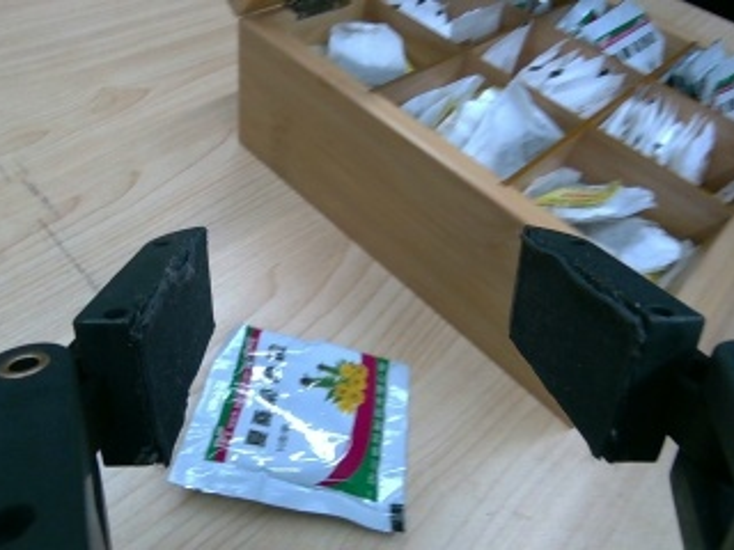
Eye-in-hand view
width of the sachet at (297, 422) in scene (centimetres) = 8.2
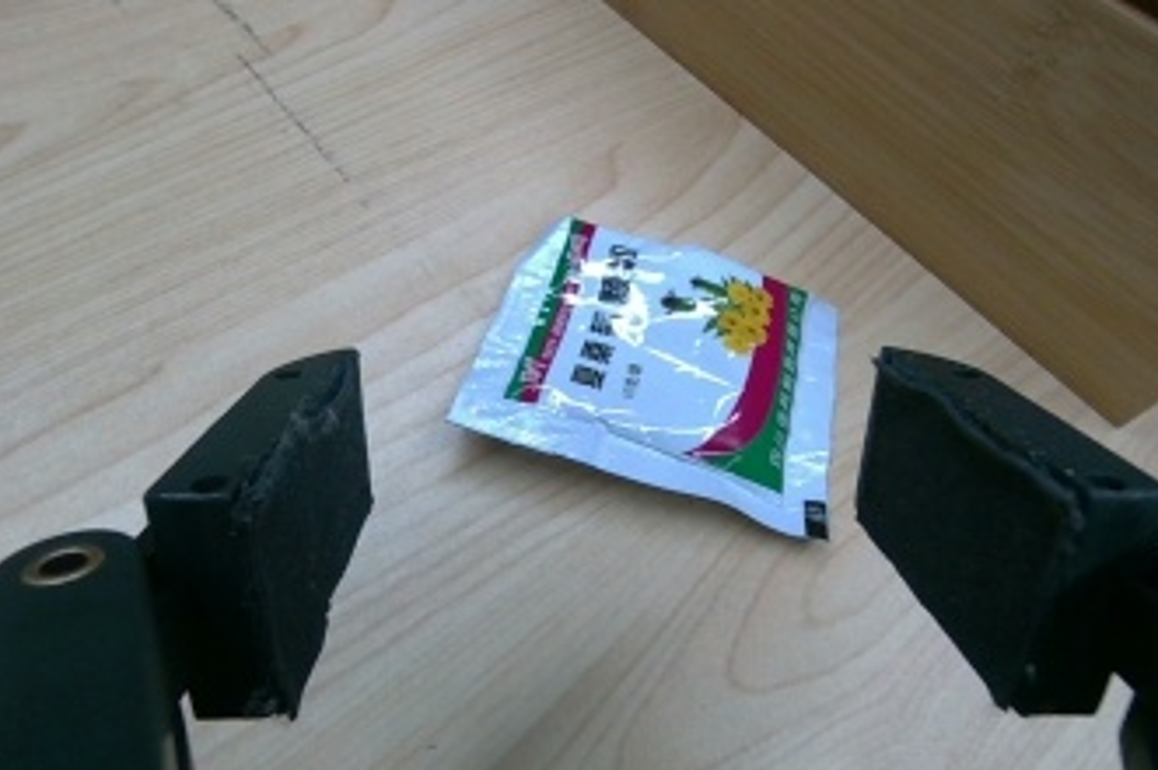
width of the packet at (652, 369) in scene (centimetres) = 8.1
